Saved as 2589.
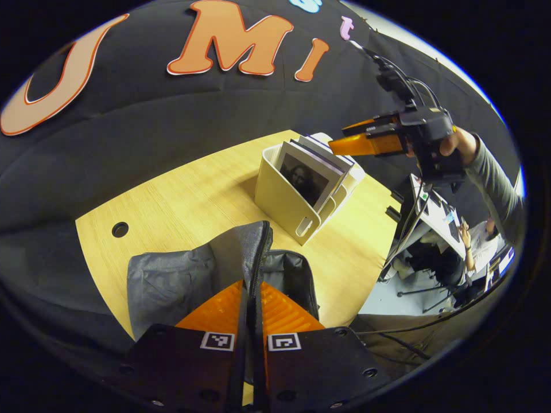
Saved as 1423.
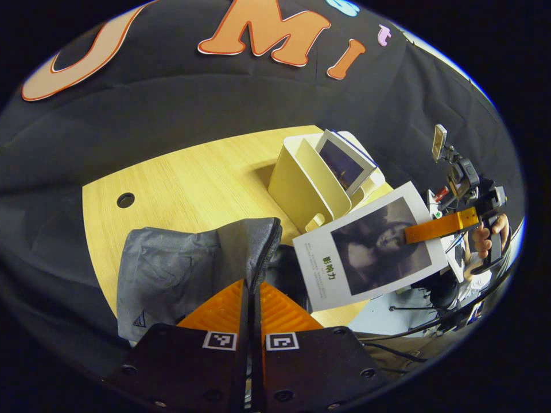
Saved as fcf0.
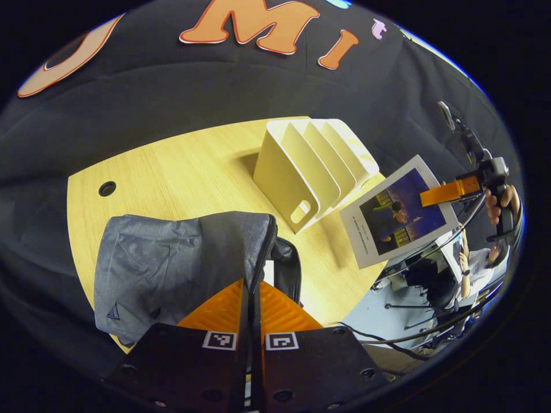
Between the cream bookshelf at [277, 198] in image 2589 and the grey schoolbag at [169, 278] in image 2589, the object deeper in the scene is the cream bookshelf.
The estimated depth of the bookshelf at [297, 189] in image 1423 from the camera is 0.44 metres.
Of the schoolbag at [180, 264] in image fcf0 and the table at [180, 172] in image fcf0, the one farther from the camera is the table.
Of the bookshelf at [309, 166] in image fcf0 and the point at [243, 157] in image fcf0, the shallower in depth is the bookshelf at [309, 166] in image fcf0.
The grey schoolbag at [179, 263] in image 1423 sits 0.33 metres from the camera.
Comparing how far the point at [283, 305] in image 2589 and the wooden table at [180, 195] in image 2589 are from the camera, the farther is the wooden table at [180, 195] in image 2589.
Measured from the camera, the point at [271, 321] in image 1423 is 0.08 metres away.
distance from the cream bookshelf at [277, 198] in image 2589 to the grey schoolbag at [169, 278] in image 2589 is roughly 0.35 metres
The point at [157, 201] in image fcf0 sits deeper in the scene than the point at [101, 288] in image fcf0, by 0.19 metres.
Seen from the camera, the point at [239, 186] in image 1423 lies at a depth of 0.53 metres.
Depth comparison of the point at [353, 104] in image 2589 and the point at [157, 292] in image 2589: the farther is the point at [353, 104] in image 2589.
